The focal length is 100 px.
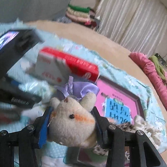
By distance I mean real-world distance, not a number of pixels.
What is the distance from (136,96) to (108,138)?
358 mm

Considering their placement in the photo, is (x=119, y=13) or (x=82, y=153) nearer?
(x=82, y=153)

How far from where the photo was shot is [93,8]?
2.10 metres

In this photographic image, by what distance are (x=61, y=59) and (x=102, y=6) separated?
277.3 centimetres

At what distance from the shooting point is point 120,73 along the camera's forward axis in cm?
53.9

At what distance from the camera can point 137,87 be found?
0.52m

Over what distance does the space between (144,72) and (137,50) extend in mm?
2202

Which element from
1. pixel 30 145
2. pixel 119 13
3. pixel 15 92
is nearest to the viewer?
pixel 30 145

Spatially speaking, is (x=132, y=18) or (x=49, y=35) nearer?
(x=49, y=35)

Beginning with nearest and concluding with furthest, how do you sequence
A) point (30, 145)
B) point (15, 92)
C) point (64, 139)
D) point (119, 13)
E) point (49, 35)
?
point (30, 145), point (64, 139), point (15, 92), point (49, 35), point (119, 13)

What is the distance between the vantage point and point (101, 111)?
0.839ft

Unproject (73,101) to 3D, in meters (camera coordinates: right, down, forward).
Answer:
(-0.011, 0.019, 0.101)

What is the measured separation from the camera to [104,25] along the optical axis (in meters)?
2.34

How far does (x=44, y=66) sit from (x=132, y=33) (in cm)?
295.4

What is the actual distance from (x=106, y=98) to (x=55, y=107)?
0.23m

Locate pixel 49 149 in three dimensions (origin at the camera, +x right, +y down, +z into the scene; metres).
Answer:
(-0.056, 0.118, 0.136)

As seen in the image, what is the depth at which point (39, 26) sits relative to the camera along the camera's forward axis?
65.0cm

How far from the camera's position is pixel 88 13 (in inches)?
61.50

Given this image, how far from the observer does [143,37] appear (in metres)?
2.29

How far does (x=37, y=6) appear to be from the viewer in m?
0.72

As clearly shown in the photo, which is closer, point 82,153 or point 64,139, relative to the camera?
point 64,139

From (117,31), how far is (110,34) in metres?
0.24

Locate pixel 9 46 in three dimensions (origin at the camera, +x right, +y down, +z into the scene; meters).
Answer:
(-0.086, -0.045, 0.084)
